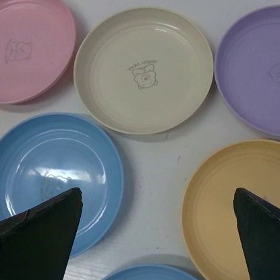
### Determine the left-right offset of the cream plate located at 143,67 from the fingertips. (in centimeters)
3.0 centimetres left, more or less.

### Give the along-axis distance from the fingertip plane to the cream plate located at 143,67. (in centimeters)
Roughly 27.7 centimetres ahead of the tips.

